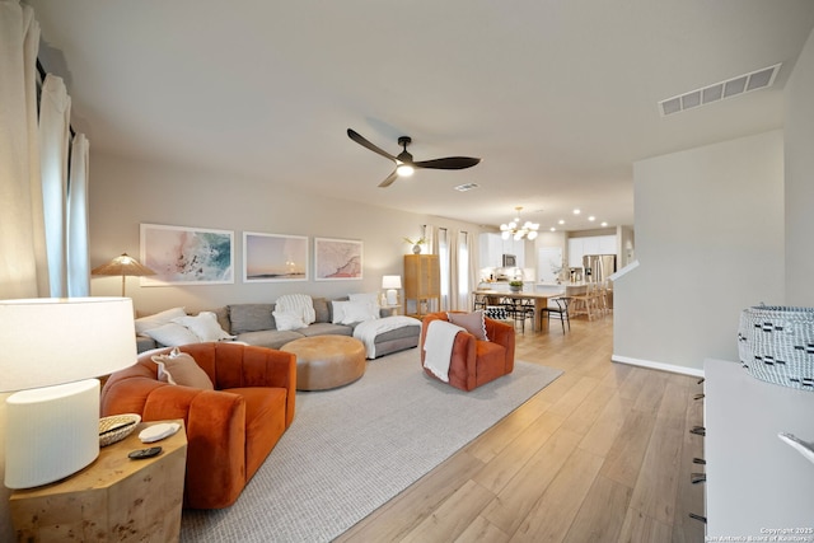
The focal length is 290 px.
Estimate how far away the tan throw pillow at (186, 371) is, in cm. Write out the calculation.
Endpoints: (151, 356), (213, 389)
Real span ≈ 44.9 cm
Span in the image = √((213 − 151)² + (389 − 356)²) = 70 px
Depth = focal length × real span / span in the image = 290 × 44.9 / 70 = 186.0 cm
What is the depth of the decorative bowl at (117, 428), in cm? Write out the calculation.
Endpoints: (99, 428), (141, 421)
Real span ≈ 18.3 cm
Span in the image = √((141 − 99)² + (428 − 421)²) = 43 px
Depth = focal length × real span / span in the image = 290 × 18.3 / 43 = 123.4 cm
